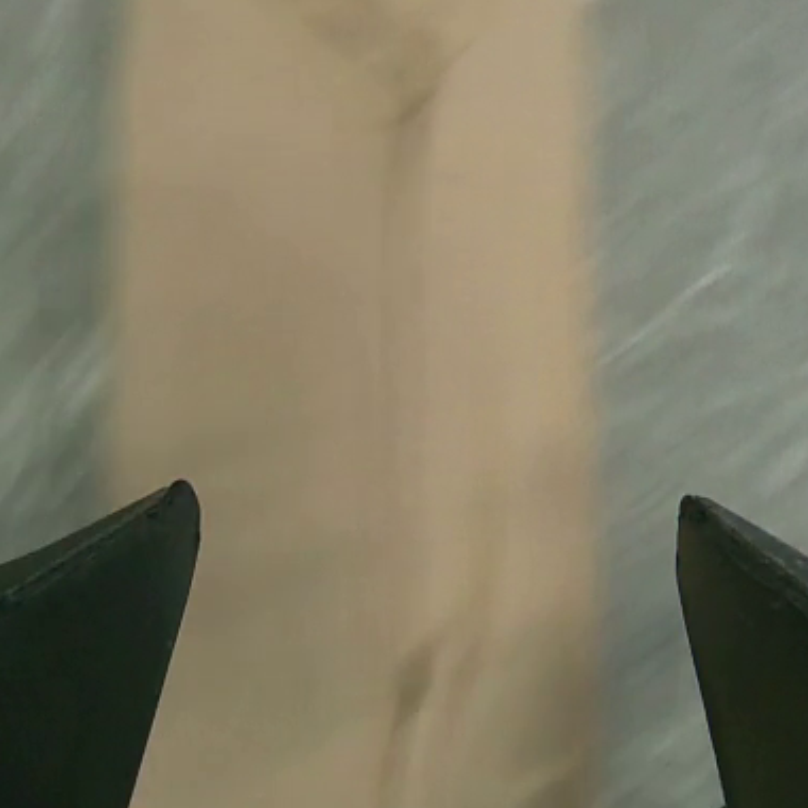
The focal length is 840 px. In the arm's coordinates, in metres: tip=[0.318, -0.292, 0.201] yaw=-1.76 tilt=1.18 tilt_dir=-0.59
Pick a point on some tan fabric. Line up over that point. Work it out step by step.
Tan fabric: at (354, 290)
Going straight down, the gripper lands at: (82, 513)
Offset right in the picture ≈ 0.107 m
Offset up in the picture ≈ 0.100 m
Picture right, in the arm's axes = (cos(yaw), sin(yaw)) = (cos(-1.76), sin(-1.76)) = (-0.188, -0.982)
Picture up, in the arm's axes = (-sin(yaw), cos(yaw)) = (0.982, -0.188)
Move = offset right × picture right + offset up × picture up = 0.107 × (-0.188, -0.982) + 0.100 × (0.982, -0.188) = (0.078, -0.124) m
New position = tip + move = (0.318, -0.292) + (0.078, -0.124) = (0.396, -0.416) m
Length of the move = √(0.078² + (-0.124)²) = 0.146 m
Already lined up (within 0.02 m)? 0.146 ≥ 0.02, so no
